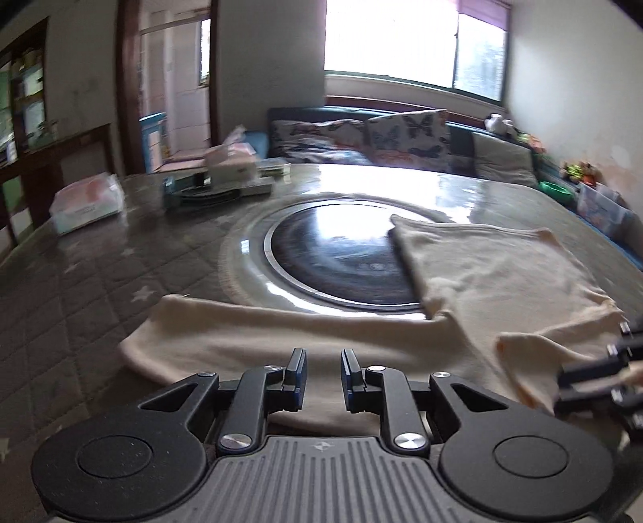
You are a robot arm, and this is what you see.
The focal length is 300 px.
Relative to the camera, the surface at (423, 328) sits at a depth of 21 centimeters.
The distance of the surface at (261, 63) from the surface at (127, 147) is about 123 centimeters.
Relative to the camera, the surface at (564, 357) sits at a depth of 17 centimeters.
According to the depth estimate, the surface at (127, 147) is 182 centimeters from the camera.
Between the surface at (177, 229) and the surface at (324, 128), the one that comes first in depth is the surface at (177, 229).
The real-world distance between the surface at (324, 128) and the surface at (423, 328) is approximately 188 centimeters.
